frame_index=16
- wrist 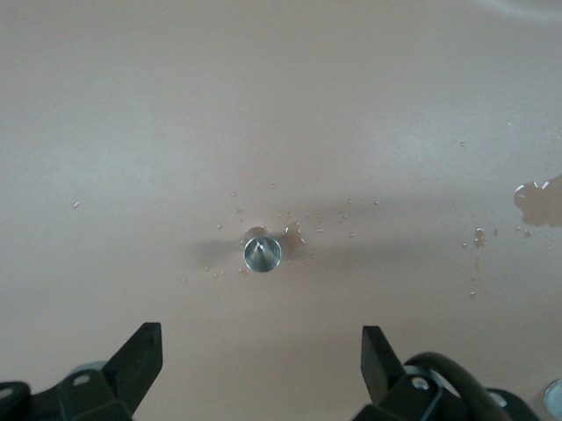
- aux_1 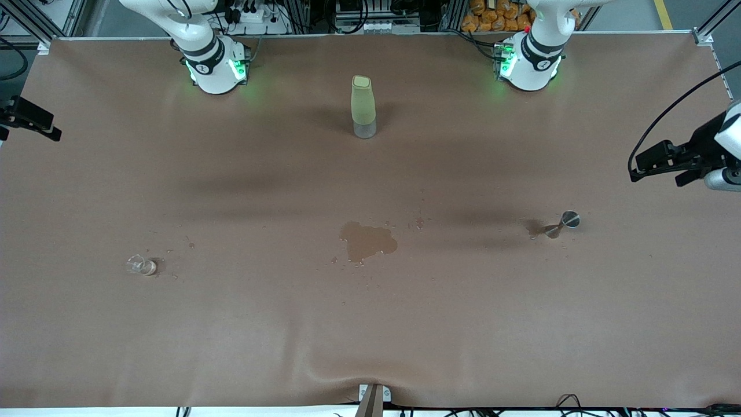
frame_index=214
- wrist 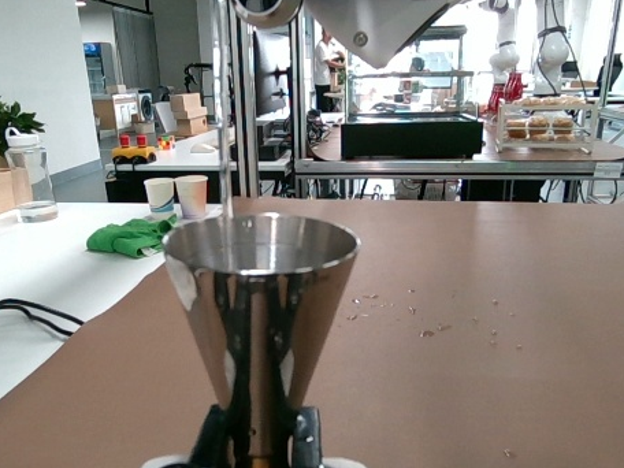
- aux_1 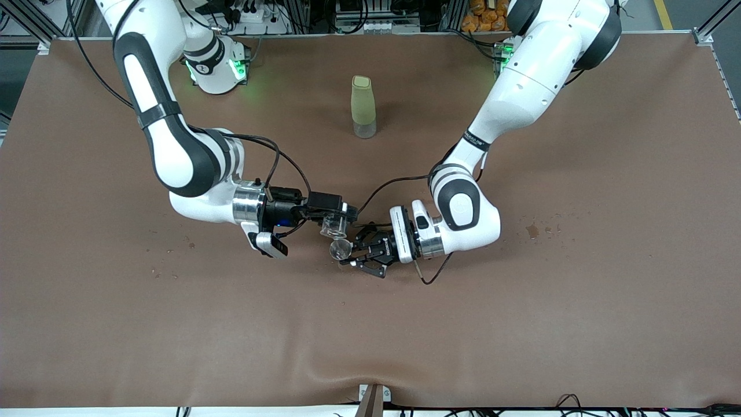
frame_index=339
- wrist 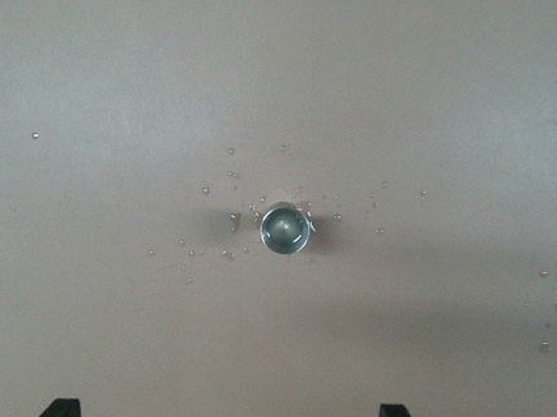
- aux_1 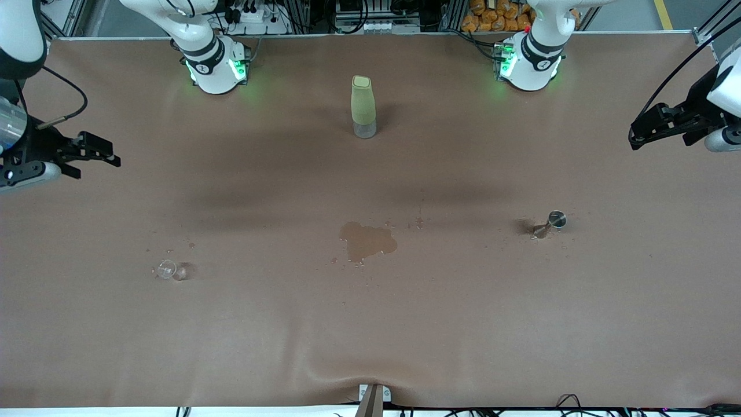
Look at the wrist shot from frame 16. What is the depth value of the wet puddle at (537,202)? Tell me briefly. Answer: Estimated at 23.8in.
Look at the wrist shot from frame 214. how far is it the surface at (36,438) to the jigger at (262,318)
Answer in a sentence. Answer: It's about 17.0in.
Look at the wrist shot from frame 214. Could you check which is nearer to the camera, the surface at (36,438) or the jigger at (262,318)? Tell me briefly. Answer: The jigger at (262,318), it seems.
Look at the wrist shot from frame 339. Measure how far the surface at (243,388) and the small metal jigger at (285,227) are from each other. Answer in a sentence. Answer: That's roughly 9.8in.
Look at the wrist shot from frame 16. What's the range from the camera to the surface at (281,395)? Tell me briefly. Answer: Somewhere near 22.7in.
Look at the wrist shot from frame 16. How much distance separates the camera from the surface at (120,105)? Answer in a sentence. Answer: I'd estimate 19.9in.
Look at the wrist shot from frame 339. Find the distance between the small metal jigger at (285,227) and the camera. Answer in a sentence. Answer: The camera is 20.0in from the small metal jigger at (285,227).
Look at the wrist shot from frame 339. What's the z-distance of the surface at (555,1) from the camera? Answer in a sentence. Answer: It's 23.4in away.
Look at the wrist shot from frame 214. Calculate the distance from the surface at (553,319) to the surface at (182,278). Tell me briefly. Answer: Around 25.0in, point to point.
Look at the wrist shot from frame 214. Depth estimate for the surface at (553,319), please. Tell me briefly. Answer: Looks like 25.8in.
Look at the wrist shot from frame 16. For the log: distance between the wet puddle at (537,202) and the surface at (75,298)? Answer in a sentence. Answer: It's about 31.4in.
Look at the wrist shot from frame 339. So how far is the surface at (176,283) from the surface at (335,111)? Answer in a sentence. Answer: It's about 11.1in.
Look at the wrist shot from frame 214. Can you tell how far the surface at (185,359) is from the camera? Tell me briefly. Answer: Depth: 22.6in.
